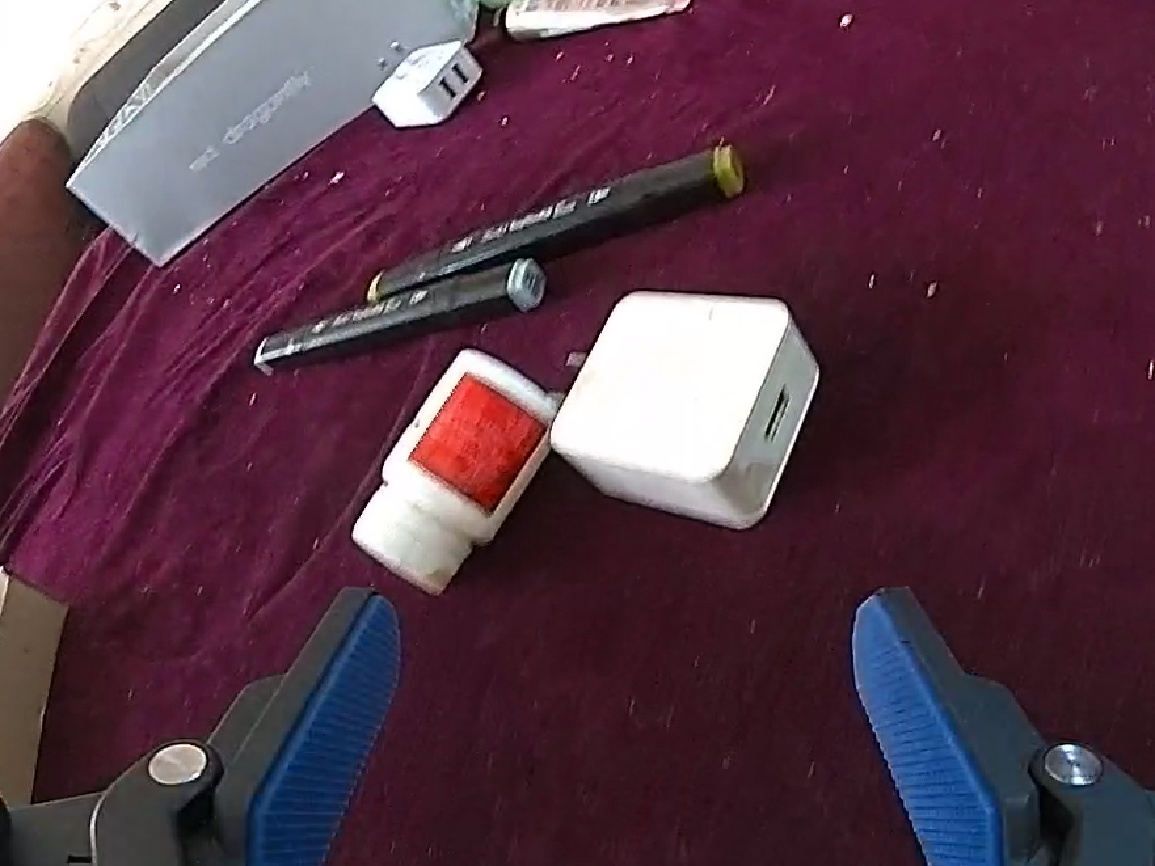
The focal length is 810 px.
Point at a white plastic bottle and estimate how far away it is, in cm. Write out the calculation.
Position in the image: (462, 463)
Edges: (392, 570), (521, 374)
Apparent size = √((521 - 392)² + (570 - 374)²) = 235 px
True size ≈ 5.8 cm
Depth = focal length · true size / apparent size = 810 · 5.8 / 235 = 20.0 cm
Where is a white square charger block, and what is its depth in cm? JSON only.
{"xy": [687, 404], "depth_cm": 17.4}
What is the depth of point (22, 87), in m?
1.468
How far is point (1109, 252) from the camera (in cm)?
16.2
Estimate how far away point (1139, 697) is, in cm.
11.3
